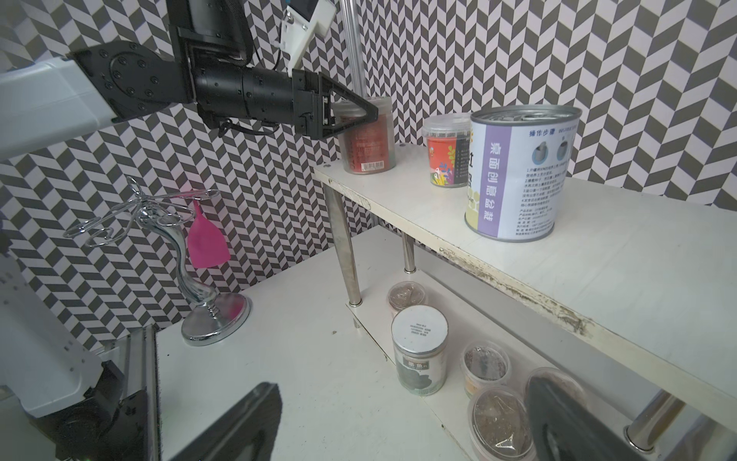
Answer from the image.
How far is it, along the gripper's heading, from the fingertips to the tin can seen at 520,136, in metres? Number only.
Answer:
0.119
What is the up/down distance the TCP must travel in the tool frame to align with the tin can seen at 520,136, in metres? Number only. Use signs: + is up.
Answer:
0.070
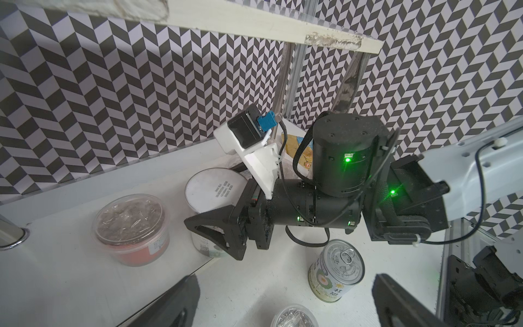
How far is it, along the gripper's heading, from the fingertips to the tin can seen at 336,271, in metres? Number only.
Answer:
0.135
